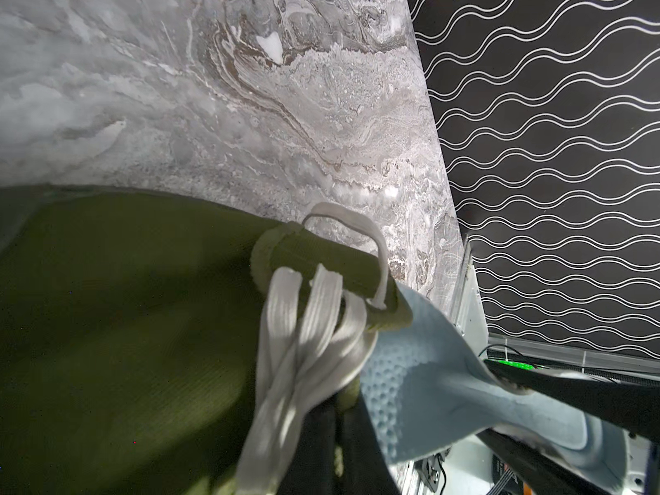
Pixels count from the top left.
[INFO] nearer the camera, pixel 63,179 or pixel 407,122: pixel 63,179
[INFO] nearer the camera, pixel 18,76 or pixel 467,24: pixel 18,76
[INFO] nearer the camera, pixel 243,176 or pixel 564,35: pixel 243,176
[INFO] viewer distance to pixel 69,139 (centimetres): 10
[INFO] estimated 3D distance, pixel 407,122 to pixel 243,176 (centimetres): 25
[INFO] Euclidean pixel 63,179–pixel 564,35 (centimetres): 53
